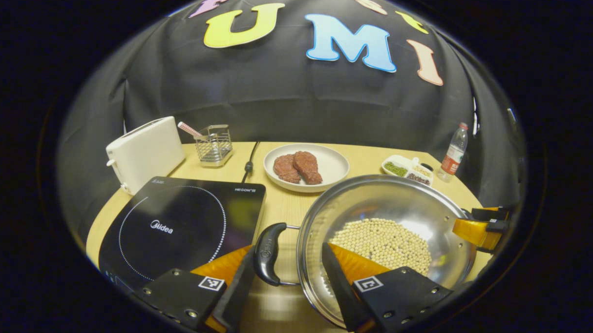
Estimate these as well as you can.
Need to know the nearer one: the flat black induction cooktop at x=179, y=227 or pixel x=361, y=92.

the flat black induction cooktop at x=179, y=227

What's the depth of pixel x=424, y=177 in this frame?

32.9 cm

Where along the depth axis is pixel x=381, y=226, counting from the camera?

21.7 cm

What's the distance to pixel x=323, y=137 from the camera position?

58.3 cm

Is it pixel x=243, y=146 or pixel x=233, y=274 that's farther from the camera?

pixel x=243, y=146

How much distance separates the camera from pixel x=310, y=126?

56.1 cm

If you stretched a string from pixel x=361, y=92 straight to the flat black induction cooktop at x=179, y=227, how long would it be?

64.6 cm

